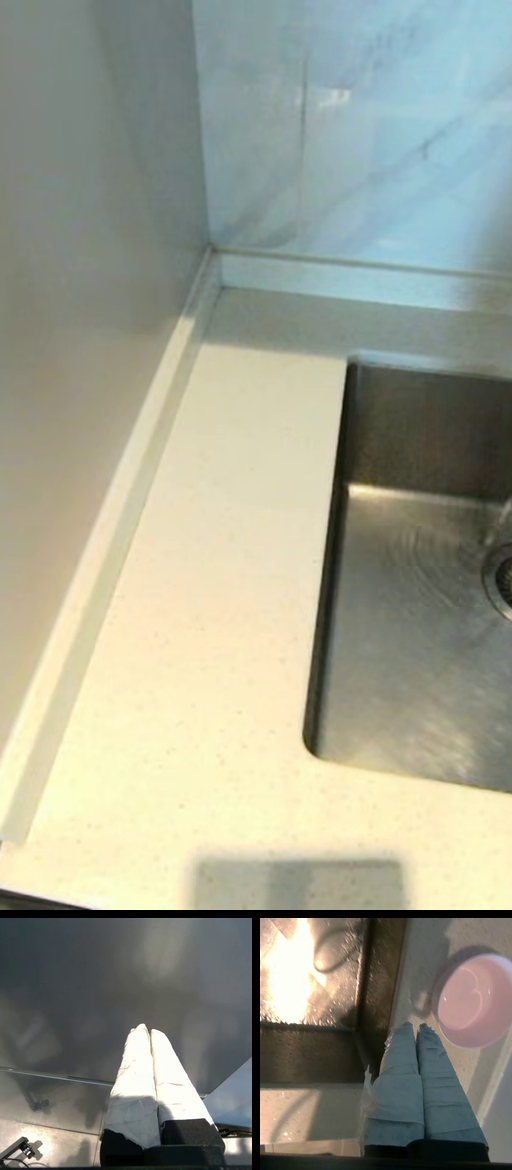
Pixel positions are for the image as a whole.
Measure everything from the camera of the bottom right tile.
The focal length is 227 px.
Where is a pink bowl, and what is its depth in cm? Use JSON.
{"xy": [476, 999], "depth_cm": 33.0}
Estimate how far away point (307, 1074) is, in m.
0.35
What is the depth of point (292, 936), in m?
0.43
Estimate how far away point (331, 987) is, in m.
0.48
